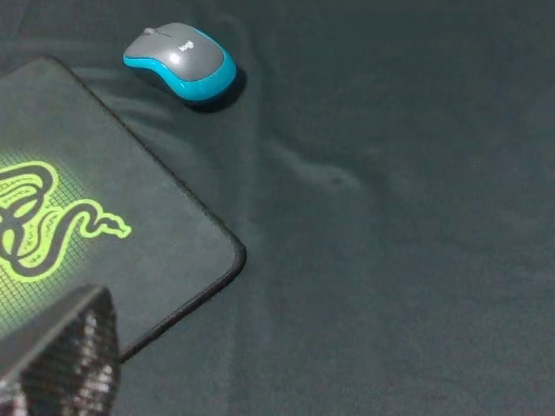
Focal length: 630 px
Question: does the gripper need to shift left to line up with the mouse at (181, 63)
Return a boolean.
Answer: true

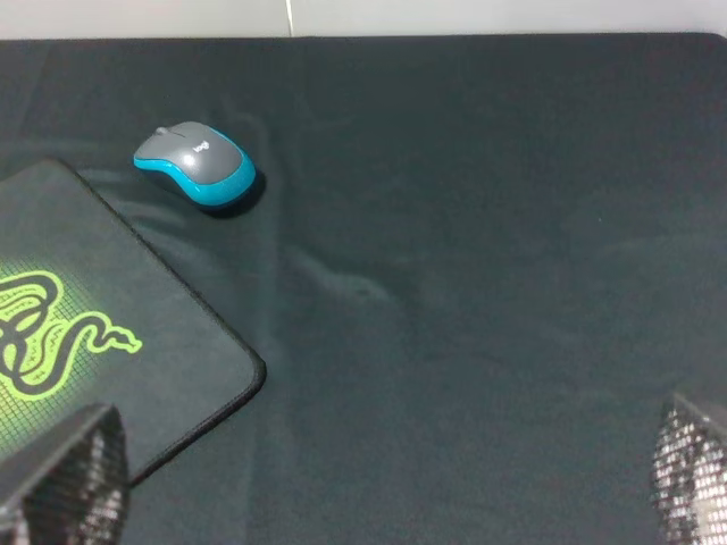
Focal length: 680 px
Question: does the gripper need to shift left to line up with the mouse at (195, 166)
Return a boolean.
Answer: true

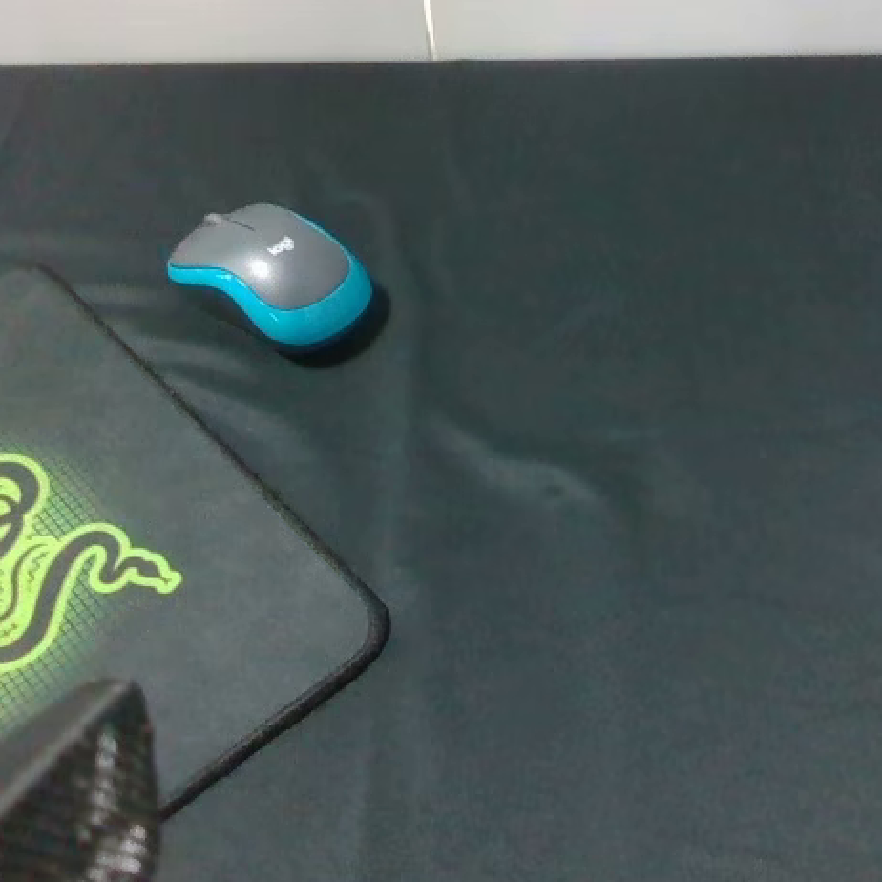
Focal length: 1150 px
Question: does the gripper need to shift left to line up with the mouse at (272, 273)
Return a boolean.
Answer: true

